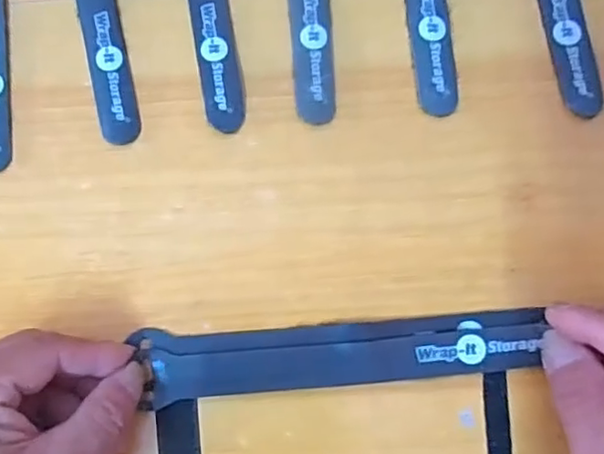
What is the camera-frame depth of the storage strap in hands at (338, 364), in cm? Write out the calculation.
Edge pixels: (150, 369), (542, 347)
Actual size across the line of sight ≈ 17.8 cm
Apparent size = √((542 - 150)² + (369 - 347)²) = 393 px
Focal length ≈ 610 px
Distance from the camera = focal length · actual size / apparent size = 610 · 17.8 / 393 = 27.6 cm
